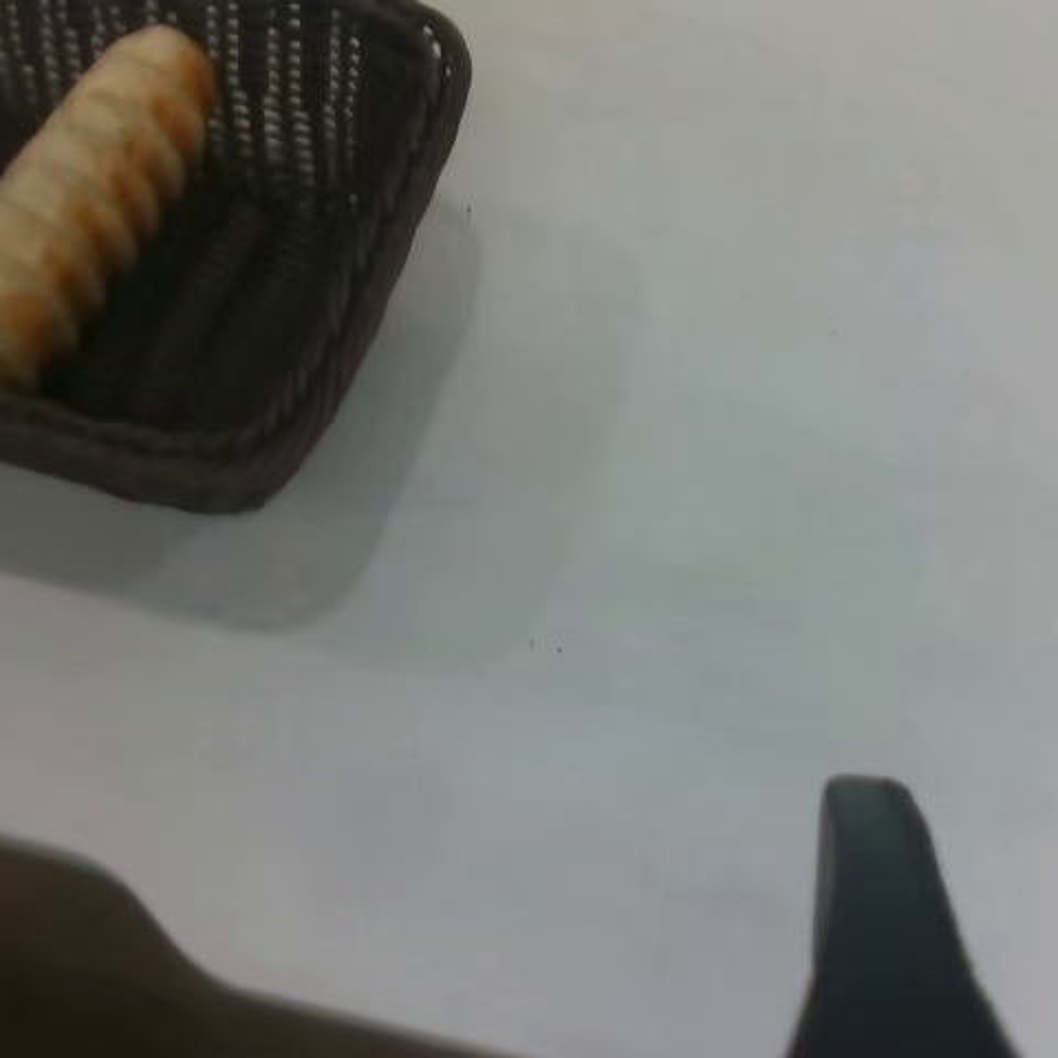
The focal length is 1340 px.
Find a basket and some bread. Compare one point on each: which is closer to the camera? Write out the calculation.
Basket: at (217, 362), depth ≈ 48.7 cm
Bread: at (71, 214), depth ≈ 43.2 cm
Comparison: 43.2 < 48.7
Answer: bread
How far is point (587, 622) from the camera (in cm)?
46.5
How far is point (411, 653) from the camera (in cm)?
45.4
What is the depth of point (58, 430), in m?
0.370
